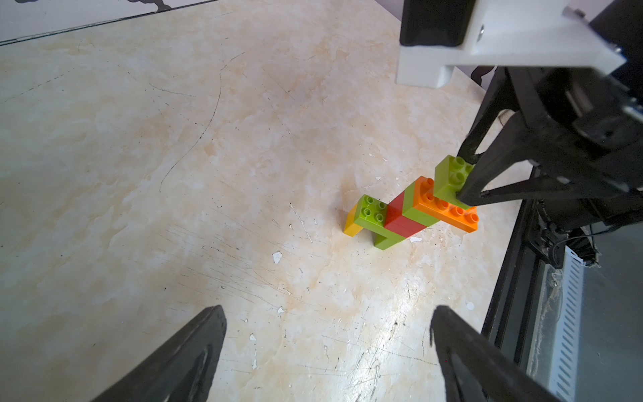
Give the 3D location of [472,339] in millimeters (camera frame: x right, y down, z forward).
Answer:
(49, 45, 73)

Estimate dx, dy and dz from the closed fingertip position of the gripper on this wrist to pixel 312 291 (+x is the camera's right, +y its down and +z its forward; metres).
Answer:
(-0.013, 0.060, 0.172)

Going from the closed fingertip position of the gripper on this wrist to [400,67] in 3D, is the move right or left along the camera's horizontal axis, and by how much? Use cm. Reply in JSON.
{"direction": "right", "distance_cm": 4.1}

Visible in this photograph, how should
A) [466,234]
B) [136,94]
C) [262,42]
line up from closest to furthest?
[136,94], [466,234], [262,42]

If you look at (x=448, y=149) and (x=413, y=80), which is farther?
(x=448, y=149)

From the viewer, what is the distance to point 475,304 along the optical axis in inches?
12.43

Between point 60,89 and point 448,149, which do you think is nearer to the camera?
point 60,89

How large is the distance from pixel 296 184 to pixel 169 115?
200 mm

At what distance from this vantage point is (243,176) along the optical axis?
30.7 centimetres

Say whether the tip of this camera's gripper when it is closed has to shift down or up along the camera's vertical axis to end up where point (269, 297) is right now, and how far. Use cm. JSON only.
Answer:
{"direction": "down", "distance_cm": 5.9}

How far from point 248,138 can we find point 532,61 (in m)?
0.313

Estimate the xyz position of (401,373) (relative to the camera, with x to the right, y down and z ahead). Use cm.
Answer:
(8.8, 19.1, 25.4)

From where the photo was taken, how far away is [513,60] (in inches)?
3.95

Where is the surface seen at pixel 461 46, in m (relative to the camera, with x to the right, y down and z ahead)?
(0.065, -0.065, 0.106)

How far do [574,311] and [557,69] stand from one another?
43.2 cm

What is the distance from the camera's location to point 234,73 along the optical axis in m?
0.385

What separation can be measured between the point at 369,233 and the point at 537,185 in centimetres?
19.8

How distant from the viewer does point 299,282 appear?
0.878ft

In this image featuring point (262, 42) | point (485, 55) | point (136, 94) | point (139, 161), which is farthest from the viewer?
point (262, 42)

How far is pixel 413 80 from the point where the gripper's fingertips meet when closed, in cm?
12.1

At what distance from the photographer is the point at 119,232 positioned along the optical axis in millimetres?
241

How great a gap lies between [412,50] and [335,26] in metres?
0.519

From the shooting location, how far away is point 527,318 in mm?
325

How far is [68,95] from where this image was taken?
29.0 centimetres

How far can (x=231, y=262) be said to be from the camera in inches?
10.13

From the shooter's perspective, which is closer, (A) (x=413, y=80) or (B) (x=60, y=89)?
(A) (x=413, y=80)

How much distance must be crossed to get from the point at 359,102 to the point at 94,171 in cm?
40.7
